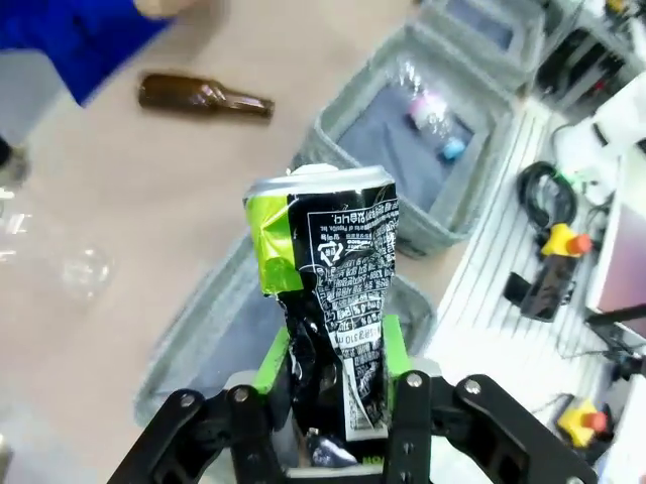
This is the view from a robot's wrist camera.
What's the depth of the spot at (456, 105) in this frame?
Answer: 21.1 inches.
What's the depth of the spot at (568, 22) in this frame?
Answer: 46.8 inches.
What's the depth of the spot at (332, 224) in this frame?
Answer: 4.3 inches.
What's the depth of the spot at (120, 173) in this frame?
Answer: 17.3 inches.
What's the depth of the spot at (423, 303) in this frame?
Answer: 15.2 inches.
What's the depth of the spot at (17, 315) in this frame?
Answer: 14.4 inches.
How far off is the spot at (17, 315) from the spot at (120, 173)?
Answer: 9.8 inches.
